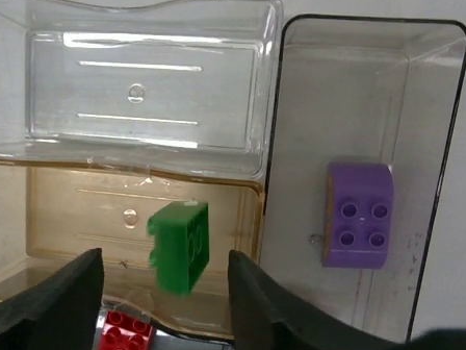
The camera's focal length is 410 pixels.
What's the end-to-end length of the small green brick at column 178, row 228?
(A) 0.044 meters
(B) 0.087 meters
A
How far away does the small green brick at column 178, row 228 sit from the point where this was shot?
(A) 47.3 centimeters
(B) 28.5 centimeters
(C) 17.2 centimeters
C
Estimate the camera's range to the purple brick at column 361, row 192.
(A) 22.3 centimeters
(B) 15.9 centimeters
A
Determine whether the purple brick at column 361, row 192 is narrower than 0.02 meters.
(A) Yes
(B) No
B
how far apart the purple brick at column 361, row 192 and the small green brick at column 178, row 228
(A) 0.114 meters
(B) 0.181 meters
A
